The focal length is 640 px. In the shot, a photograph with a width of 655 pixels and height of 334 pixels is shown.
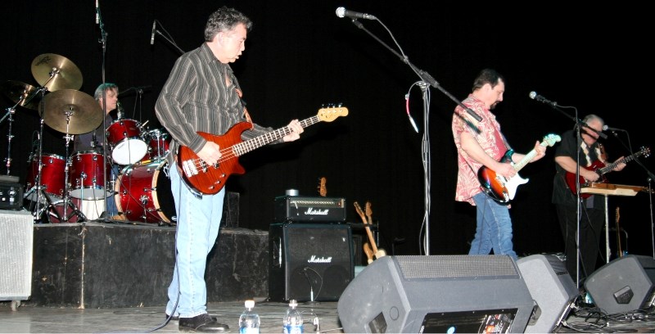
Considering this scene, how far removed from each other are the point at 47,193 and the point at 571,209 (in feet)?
16.2

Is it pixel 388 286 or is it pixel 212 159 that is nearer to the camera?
pixel 388 286

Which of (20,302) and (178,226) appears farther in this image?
(20,302)

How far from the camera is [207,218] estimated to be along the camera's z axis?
3.29 metres

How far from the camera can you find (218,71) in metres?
3.43

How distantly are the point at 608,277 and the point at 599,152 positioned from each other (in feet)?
7.23

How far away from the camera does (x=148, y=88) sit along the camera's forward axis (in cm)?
656

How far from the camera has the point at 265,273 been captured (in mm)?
5602

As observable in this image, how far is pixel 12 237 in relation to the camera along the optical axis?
4.29 meters

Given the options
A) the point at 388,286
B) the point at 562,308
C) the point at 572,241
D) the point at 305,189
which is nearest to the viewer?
the point at 388,286

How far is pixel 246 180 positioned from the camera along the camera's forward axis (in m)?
7.21

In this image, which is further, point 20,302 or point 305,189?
point 305,189

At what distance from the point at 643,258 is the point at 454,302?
266cm

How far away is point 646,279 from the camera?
4.34m

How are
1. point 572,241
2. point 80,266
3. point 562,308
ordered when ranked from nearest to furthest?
point 562,308 → point 80,266 → point 572,241

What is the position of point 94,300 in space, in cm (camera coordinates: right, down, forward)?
(-162, 93, 443)

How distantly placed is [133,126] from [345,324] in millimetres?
4290

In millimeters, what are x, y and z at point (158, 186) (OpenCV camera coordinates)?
(-1631, 186, 6137)

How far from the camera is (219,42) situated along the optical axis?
344 centimetres

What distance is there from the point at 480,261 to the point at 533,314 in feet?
1.99

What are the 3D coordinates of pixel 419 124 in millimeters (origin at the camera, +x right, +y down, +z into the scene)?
(1247, -582, 8609)

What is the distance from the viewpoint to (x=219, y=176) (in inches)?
132

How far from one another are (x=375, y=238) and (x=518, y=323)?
5219 millimetres
